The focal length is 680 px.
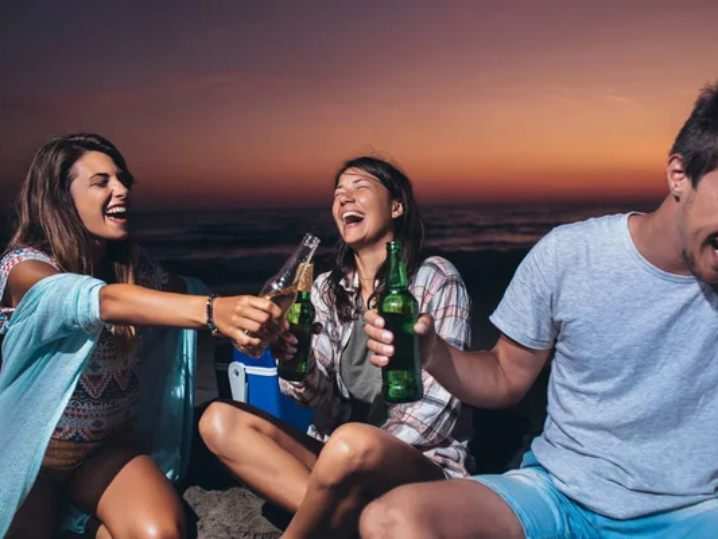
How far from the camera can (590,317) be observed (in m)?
2.18

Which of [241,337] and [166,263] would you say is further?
[166,263]

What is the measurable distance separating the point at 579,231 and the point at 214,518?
7.58 ft

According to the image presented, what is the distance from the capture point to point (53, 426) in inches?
107

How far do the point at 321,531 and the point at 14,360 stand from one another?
1414mm

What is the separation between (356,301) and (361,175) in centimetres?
61

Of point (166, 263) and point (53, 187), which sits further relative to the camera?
point (166, 263)

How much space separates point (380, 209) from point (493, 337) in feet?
10.9

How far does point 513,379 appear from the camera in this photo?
93.7 inches

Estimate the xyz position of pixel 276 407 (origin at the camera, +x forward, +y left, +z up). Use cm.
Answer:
(373, 45, -76)

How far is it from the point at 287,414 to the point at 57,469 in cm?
123

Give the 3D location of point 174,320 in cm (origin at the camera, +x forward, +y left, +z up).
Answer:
(246, 67, -18)

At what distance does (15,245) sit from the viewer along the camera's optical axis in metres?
2.89

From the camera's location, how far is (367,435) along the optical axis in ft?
7.58

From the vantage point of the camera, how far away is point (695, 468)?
2037 mm

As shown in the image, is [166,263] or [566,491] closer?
[566,491]

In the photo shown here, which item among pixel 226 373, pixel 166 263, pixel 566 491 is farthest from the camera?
pixel 166 263

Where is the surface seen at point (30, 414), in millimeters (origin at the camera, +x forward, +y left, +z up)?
(2722, 1329, -586)

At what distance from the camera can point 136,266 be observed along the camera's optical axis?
323 cm

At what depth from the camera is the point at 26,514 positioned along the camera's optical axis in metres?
2.87

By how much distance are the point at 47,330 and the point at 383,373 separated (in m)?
1.35

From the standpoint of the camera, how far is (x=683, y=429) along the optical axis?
81.4 inches

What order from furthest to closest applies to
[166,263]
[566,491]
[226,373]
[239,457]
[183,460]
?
[166,263] > [226,373] > [183,460] > [239,457] > [566,491]
